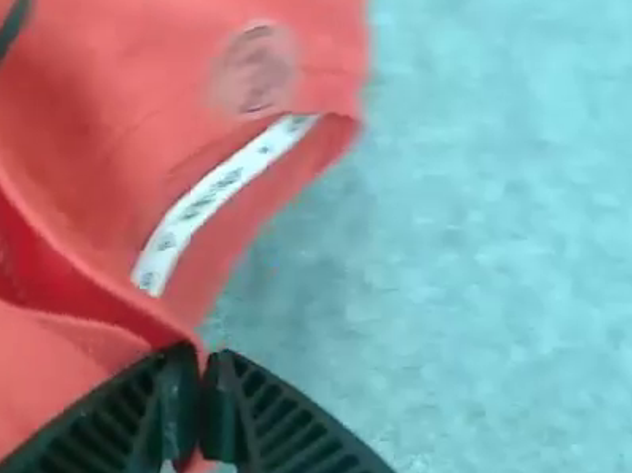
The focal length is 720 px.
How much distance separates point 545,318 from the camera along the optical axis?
13.07 inches

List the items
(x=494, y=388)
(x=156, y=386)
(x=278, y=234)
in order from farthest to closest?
(x=494, y=388)
(x=278, y=234)
(x=156, y=386)

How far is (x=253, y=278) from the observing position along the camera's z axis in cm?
24.0

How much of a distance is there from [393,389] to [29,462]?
0.668 feet

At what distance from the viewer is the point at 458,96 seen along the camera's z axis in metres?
0.292

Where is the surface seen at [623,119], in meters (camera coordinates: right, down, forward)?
(0.142, -0.055, 0.358)

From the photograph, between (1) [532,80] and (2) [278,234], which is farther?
(1) [532,80]

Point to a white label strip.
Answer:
[211,203]

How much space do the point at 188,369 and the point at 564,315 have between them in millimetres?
251

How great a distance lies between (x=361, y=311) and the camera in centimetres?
27.0

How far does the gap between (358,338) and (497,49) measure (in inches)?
5.18

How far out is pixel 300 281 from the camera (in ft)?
0.829

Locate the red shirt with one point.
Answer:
[100, 29]

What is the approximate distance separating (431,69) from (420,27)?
1.6cm

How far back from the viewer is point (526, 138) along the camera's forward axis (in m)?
0.318

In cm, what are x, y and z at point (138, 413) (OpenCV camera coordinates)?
(-2.8, 2.8, 11.2)

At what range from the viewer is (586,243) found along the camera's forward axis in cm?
34.8

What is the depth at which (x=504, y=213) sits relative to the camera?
313 millimetres
